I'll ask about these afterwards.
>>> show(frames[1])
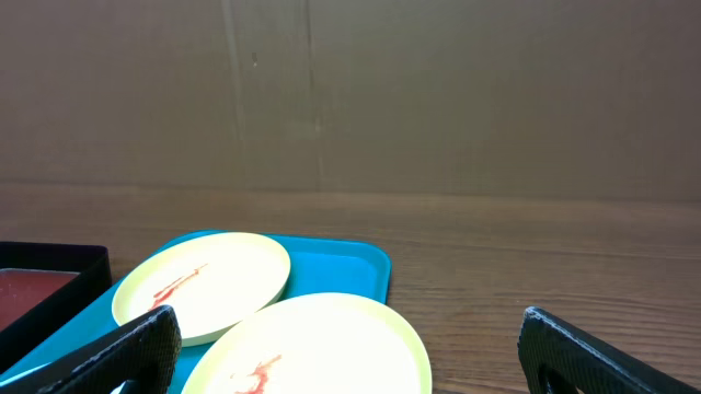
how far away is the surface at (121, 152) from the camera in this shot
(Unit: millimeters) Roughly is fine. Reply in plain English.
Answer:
It's about 708 millimeters away.
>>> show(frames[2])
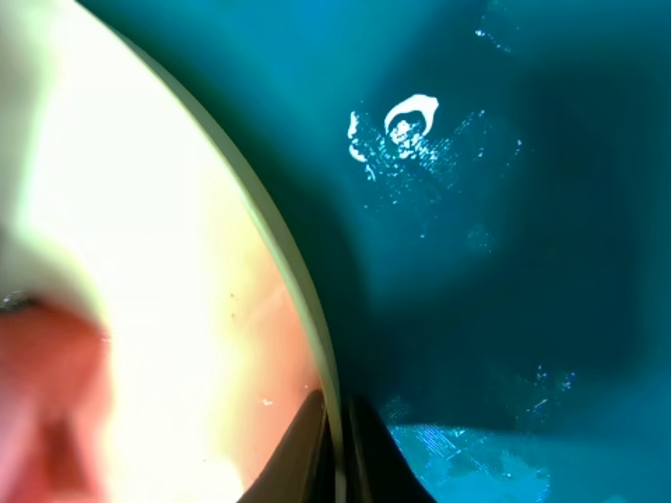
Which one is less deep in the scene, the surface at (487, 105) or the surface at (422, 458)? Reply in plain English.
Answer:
The surface at (487, 105) is closer.
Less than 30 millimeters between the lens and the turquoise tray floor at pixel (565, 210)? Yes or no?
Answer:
No.
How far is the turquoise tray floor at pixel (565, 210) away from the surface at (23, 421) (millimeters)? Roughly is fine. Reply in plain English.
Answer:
Just about 116 millimeters.
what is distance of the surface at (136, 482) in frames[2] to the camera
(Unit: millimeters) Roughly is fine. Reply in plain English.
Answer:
About 123 millimeters.
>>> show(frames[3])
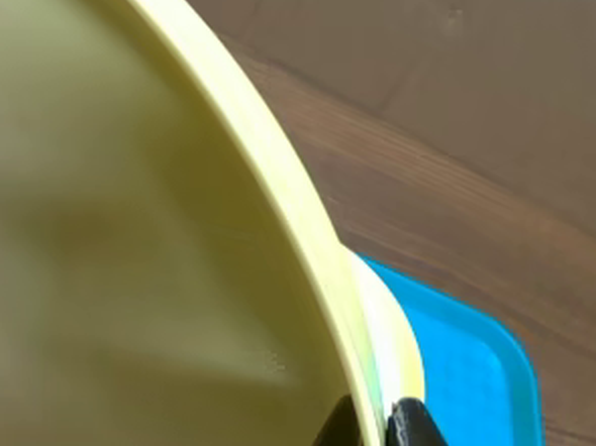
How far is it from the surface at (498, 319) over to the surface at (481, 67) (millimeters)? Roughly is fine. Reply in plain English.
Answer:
Roughly 226 millimeters.
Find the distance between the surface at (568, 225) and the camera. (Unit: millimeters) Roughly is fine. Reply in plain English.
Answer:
Depth: 679 millimeters.
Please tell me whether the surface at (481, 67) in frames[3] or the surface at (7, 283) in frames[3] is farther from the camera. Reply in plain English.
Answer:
the surface at (481, 67) in frames[3]
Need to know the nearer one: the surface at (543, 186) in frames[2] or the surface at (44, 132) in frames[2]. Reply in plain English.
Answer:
the surface at (543, 186) in frames[2]
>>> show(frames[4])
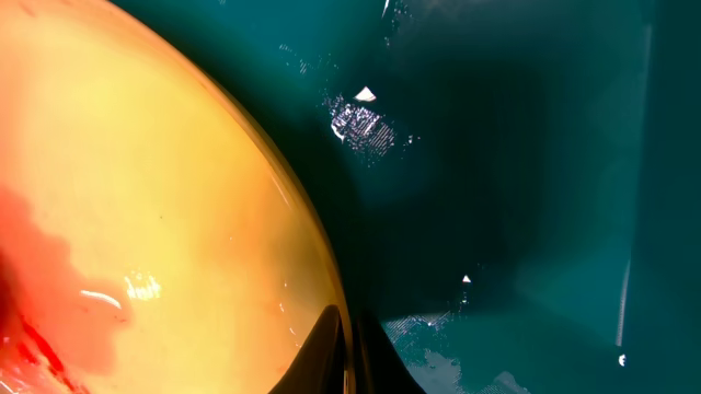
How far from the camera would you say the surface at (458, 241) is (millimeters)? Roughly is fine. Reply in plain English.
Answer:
It's 89 millimeters away.
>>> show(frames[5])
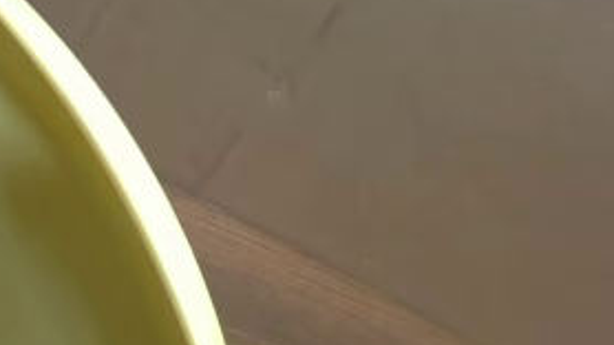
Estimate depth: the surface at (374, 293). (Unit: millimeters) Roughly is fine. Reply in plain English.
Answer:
I'd estimate 698 millimeters.
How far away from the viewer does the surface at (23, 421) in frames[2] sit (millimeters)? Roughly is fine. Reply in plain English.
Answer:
About 97 millimeters from the camera.
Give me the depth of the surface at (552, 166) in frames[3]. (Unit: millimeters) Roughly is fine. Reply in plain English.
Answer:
About 636 millimeters.
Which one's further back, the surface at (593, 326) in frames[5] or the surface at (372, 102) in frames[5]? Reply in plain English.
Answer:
The surface at (593, 326) in frames[5].
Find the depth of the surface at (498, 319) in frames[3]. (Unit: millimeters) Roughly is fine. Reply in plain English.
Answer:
About 530 millimeters from the camera.
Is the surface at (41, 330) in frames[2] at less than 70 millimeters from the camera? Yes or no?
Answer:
No.
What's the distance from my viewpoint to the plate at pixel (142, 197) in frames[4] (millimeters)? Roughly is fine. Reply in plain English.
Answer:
Maybe 99 millimeters.
